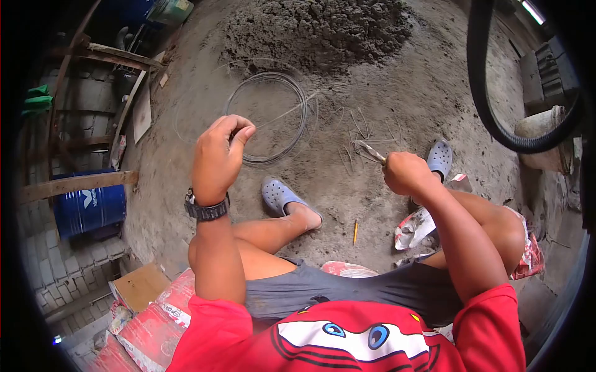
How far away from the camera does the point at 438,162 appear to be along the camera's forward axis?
1.906 ft

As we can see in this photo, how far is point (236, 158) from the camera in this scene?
26.3 centimetres

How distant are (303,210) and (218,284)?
470mm

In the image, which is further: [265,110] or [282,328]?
[265,110]

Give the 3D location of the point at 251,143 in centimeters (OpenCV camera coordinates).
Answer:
(-23.2, -19.1, 81.2)

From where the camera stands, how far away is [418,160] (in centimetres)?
30.3

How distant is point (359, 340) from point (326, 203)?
59.1 centimetres

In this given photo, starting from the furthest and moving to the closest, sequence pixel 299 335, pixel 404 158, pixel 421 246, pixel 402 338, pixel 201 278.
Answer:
pixel 421 246, pixel 404 158, pixel 201 278, pixel 299 335, pixel 402 338

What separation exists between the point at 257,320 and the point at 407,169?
17.24 inches

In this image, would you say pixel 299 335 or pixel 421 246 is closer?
pixel 299 335

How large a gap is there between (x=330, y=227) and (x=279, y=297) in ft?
1.468

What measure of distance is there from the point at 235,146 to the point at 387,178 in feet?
0.900

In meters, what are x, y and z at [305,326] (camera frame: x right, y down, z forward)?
(0.002, 0.217, 0.238)

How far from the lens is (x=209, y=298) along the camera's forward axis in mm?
265

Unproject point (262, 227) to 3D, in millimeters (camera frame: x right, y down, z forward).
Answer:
(-112, 110, 491)

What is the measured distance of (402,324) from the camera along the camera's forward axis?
0.642 feet

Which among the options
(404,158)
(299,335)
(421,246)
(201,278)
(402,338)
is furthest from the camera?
(421,246)

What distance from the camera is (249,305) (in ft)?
1.156

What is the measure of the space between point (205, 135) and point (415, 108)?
749 mm

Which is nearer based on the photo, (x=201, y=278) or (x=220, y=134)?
(x=220, y=134)

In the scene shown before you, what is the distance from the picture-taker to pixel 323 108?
71.9 centimetres

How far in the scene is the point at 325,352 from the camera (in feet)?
0.539

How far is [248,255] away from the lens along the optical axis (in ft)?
1.271
